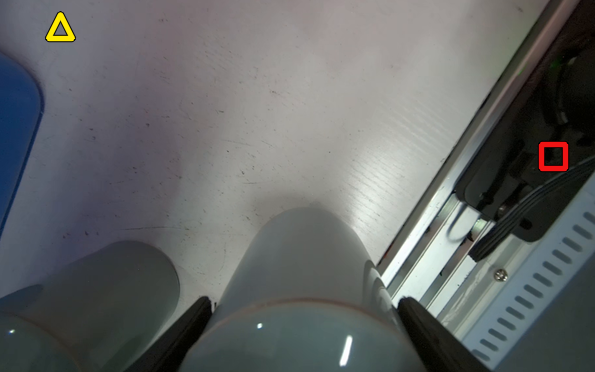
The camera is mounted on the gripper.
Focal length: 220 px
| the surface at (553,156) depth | 0.143 metres |
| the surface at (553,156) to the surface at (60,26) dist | 0.352 metres |
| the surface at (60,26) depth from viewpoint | 0.160 metres |
